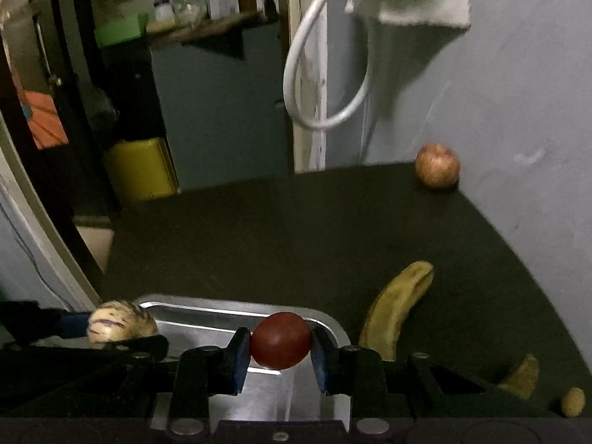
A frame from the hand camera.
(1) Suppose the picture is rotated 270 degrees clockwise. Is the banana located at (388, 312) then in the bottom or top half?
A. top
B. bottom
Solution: A
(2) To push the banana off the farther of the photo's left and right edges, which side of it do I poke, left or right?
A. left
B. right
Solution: B
